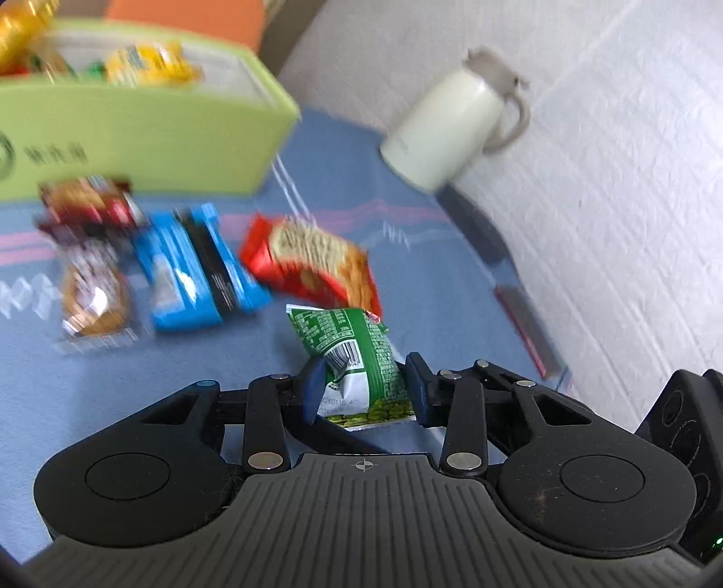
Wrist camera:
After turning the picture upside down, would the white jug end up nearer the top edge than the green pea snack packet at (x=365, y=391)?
no

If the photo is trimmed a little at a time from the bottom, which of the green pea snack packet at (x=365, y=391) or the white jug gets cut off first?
the green pea snack packet

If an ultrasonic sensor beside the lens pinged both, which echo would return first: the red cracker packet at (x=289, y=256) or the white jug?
the red cracker packet

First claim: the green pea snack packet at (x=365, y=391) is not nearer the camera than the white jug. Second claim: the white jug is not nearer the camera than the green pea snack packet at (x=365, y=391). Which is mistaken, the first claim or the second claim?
the first claim

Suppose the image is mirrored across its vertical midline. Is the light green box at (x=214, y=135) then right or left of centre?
right

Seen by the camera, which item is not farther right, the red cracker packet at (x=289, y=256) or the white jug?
the red cracker packet

